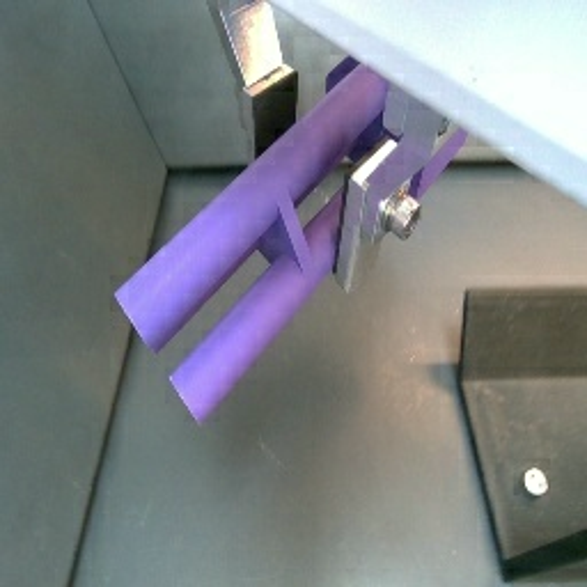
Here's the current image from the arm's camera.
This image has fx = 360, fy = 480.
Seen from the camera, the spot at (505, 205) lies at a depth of 0.28 m.
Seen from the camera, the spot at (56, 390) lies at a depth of 0.19 m.
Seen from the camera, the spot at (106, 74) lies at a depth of 0.27 m.
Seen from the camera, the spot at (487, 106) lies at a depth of 0.06 m.
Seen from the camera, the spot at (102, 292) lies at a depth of 0.22 m.
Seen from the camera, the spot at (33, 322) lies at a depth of 0.19 m.
